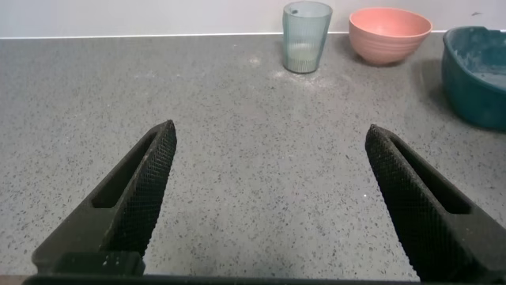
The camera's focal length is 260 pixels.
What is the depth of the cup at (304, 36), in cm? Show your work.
True size ≈ 7.6 cm
Opposite edges: (283, 32), (325, 41)
Size in the image = sqrt((325 - 283)^2 + (41 - 32)^2) = 43 px
Depth = focal length * true size / size in the image = 260 * 7.6 / 43 = 46.0 cm
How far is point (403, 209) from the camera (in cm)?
9.0
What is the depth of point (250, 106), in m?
0.428
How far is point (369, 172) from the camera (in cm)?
32.4
